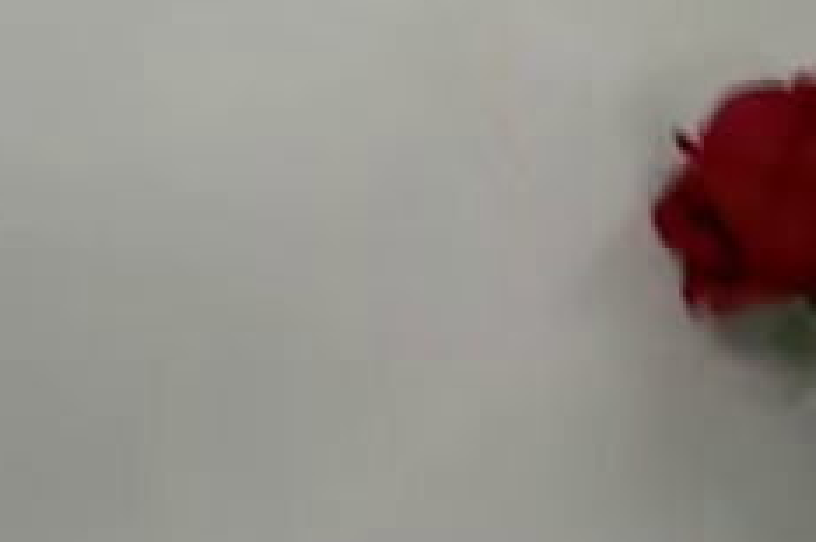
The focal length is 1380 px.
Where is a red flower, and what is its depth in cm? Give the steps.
Pixel: (807, 187)
Edge pixels: (783, 84), (815, 299)
Apparent span = √((815 − 783)² + (299 − 84)²) = 217 px
Actual span ≈ 6.4 cm
Depth = focal length × actual span / apparent span = 1380 × 6.4 / 217 = 40.7 cm
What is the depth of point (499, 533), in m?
0.373
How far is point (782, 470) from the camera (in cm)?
42.7
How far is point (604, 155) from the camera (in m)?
0.451
